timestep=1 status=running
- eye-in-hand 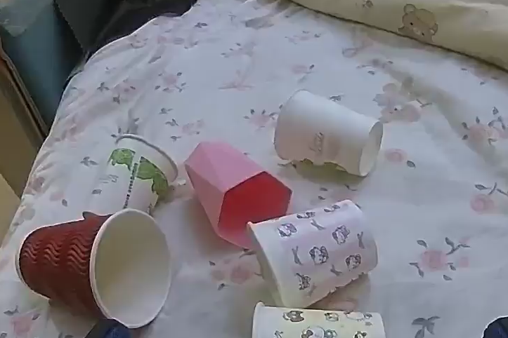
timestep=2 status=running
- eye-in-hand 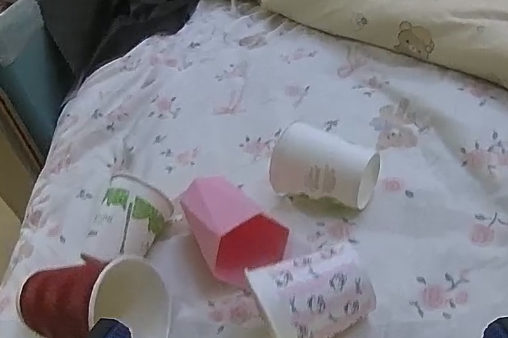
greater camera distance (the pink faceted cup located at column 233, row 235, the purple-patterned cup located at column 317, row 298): pink faceted cup
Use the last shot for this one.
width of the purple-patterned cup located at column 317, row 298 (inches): 2.8
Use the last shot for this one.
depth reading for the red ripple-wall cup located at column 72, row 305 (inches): 10.5
